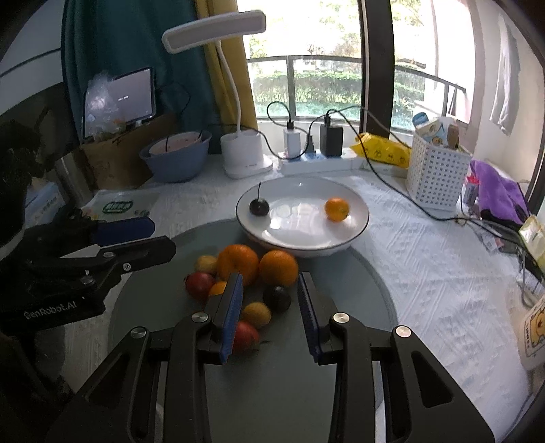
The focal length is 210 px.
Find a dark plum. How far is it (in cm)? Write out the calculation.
Pixel: (277, 298)
Edge pixels: (267, 287), (287, 309)
Size in the image = sqrt((287 - 267)**2 + (309 - 287)**2) = 30 px
Real size ~ 2.7 cm
Depth = focal length * real size / size in the image = 210 * 2.7 / 30 = 18.9 cm
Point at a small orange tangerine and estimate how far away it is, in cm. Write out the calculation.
Pixel: (336, 209)
Edge pixels: (336, 197), (336, 222)
Size in the image = 222 - 197 = 25 px
Real size ~ 3.3 cm
Depth = focal length * real size / size in the image = 210 * 3.3 / 25 = 27.7 cm
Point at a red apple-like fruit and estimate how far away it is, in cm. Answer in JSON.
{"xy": [199, 285], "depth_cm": 19.1}
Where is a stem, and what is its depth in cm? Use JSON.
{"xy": [258, 191], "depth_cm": 32.4}
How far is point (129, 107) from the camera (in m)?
0.422
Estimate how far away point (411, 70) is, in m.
1.216
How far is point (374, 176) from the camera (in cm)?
38.9
